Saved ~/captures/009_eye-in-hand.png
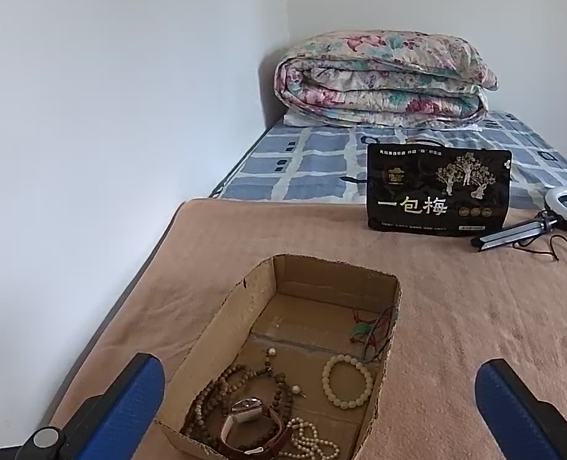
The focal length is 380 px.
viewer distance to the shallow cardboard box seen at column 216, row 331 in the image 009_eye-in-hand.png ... 381 mm
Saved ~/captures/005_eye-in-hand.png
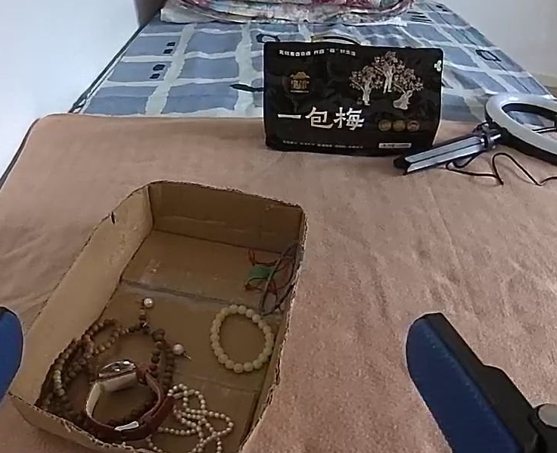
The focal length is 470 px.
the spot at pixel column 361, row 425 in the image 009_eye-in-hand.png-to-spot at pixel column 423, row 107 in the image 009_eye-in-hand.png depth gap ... 841 mm
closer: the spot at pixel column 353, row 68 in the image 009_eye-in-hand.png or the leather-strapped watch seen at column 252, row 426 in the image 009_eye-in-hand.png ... The leather-strapped watch seen at column 252, row 426 in the image 009_eye-in-hand.png
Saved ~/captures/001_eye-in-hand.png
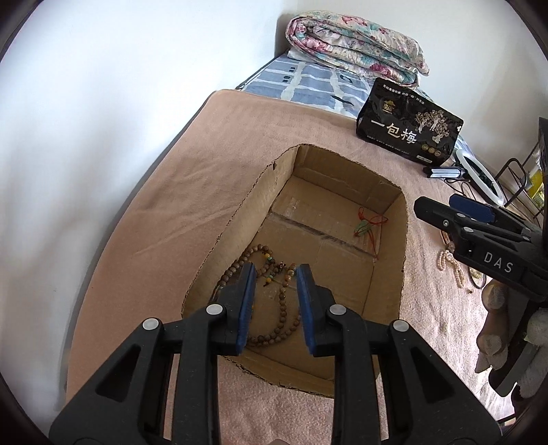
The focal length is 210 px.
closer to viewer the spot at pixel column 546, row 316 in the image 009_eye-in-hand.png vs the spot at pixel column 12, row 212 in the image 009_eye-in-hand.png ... The spot at pixel column 12, row 212 in the image 009_eye-in-hand.png
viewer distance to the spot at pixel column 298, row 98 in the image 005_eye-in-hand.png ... 585 mm
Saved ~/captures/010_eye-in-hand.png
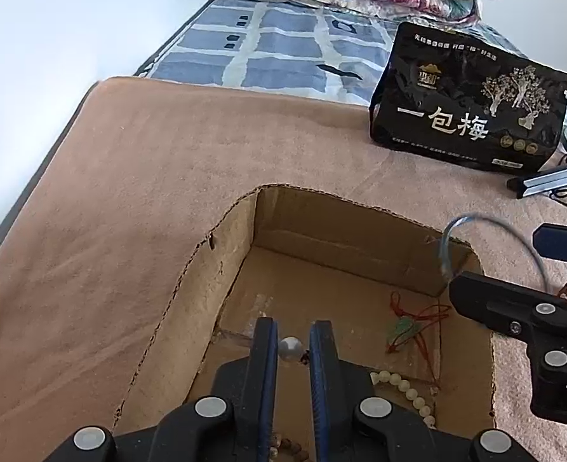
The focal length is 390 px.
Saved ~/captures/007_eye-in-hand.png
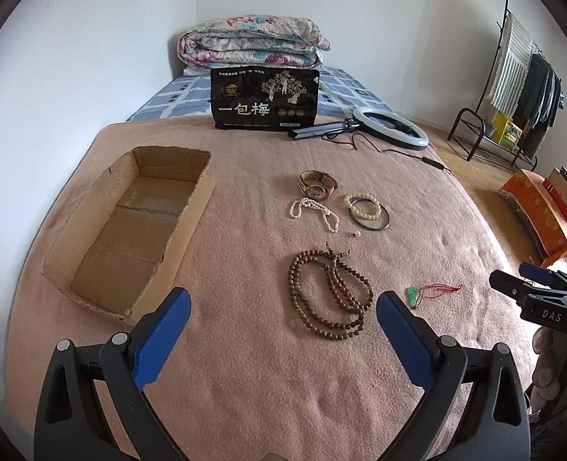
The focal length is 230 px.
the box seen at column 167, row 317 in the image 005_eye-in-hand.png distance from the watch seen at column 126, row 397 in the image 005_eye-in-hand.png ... 88 mm
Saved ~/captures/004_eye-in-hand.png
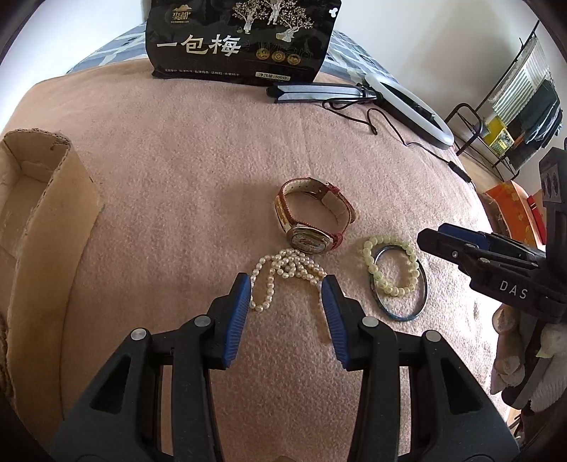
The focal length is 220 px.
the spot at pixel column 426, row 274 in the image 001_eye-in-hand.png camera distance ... 248 mm
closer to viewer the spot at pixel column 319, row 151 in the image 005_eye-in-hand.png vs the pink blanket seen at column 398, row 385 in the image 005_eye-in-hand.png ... The pink blanket seen at column 398, row 385 in the image 005_eye-in-hand.png
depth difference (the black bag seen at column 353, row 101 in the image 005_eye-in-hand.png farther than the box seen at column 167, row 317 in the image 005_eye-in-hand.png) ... 190 mm
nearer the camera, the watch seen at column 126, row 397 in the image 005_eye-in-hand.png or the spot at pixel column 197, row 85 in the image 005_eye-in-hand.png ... The watch seen at column 126, row 397 in the image 005_eye-in-hand.png
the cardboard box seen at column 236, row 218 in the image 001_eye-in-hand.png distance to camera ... 201 mm
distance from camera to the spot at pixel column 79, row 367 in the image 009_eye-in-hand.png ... 423 mm
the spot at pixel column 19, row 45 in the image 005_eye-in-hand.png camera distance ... 563 mm
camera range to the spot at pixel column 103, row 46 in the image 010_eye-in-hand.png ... 440 mm
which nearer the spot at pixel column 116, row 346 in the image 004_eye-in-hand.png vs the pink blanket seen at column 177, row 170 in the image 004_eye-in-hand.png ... The spot at pixel column 116, row 346 in the image 004_eye-in-hand.png
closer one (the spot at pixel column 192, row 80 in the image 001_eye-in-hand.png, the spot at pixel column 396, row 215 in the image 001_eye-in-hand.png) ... The spot at pixel column 396, row 215 in the image 001_eye-in-hand.png
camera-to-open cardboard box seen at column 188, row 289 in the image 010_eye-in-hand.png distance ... 211 mm
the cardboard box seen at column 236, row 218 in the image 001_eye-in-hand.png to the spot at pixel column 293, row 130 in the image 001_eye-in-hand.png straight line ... 274 mm
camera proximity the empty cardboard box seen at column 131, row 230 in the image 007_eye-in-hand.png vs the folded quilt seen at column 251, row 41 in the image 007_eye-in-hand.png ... The empty cardboard box
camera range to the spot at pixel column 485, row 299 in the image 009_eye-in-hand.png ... 452 mm
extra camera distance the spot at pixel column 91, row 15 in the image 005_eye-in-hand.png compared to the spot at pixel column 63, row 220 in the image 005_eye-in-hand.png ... 331 mm
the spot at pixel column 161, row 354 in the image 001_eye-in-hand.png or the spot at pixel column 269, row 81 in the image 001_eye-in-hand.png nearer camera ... The spot at pixel column 161, row 354 in the image 001_eye-in-hand.png
